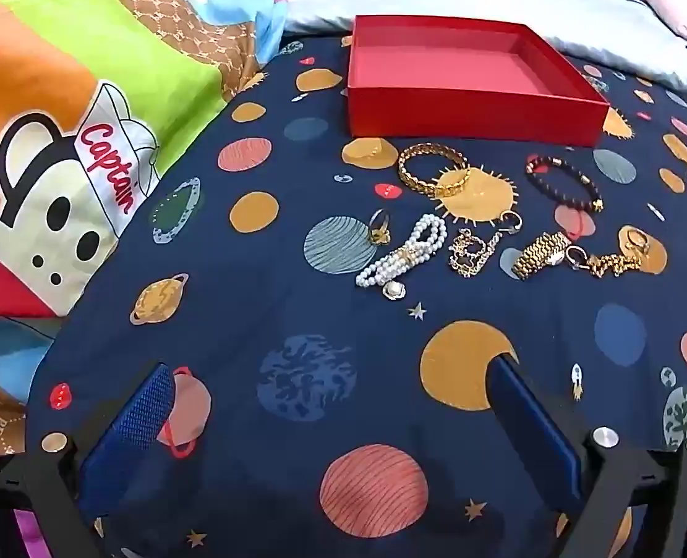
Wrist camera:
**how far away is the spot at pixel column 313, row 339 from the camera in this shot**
0.207m

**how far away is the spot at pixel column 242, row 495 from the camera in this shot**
0.157m

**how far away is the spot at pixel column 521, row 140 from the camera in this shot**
0.301m

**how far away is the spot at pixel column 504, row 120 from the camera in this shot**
0.285m

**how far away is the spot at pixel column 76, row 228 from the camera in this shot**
0.241m

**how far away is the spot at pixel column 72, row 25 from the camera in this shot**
0.214m

